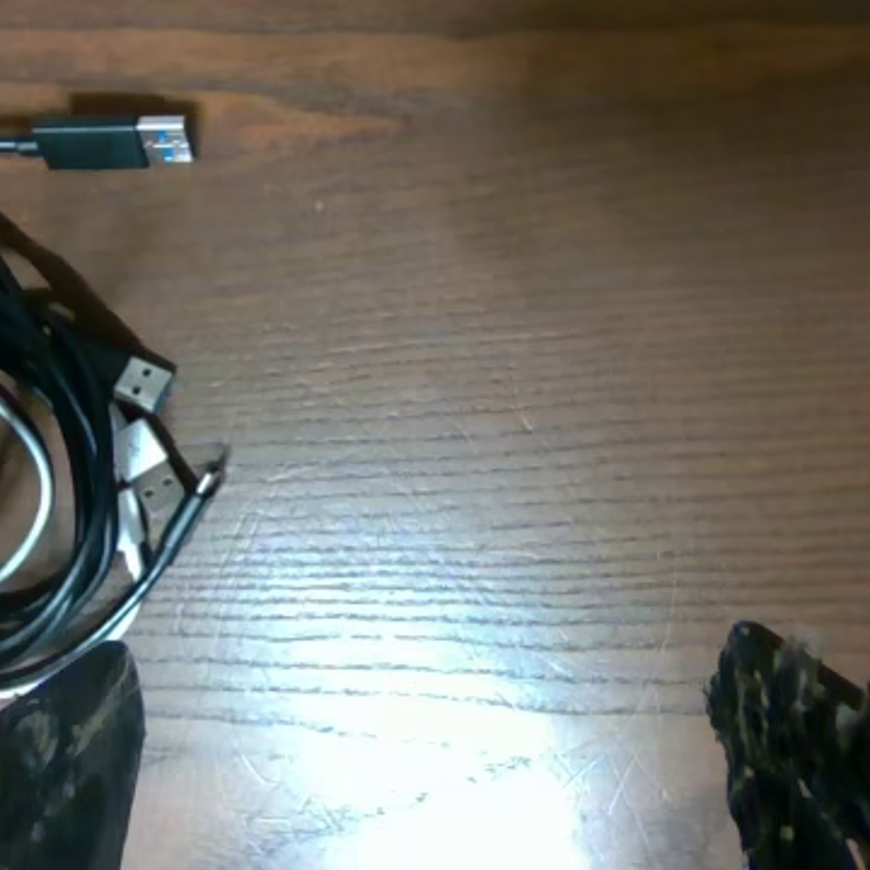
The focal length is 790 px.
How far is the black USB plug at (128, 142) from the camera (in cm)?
21.6
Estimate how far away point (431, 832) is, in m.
0.24
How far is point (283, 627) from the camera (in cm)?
23.3
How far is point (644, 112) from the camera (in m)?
0.20
